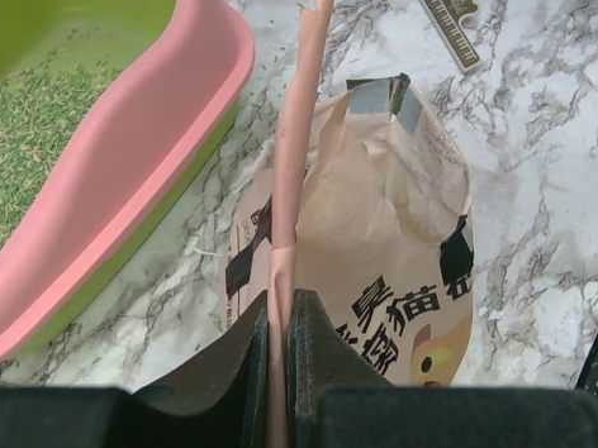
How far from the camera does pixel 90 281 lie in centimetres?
36.5

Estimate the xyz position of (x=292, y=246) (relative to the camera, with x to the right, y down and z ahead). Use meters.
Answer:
(-0.002, 0.006, 0.132)

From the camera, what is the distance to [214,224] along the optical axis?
42.8cm

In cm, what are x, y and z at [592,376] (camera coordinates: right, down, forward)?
(22.1, 11.5, 36.3)

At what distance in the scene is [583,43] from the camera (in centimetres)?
49.1

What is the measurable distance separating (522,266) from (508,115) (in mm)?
149

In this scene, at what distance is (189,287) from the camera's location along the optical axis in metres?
0.406

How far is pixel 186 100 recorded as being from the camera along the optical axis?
355 mm

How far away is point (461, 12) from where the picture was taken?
51.2 cm

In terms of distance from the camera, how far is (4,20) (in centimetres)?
48.1

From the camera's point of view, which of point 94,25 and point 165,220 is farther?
point 94,25

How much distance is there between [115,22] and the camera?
0.510 m

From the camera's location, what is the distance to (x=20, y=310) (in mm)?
313

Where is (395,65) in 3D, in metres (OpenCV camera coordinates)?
(0.095, -0.156, 0.490)

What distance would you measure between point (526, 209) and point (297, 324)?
368 mm

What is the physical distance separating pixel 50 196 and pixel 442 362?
0.251 metres

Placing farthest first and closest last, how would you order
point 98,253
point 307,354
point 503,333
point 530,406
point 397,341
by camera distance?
point 503,333 → point 98,253 → point 397,341 → point 307,354 → point 530,406

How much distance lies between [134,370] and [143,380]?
11mm

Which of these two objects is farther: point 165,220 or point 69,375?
point 165,220

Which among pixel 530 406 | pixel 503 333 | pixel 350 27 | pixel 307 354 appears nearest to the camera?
pixel 530 406

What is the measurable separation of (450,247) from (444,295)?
0.107ft

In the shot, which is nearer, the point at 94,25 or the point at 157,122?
the point at 157,122

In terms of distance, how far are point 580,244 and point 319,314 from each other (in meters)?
0.367
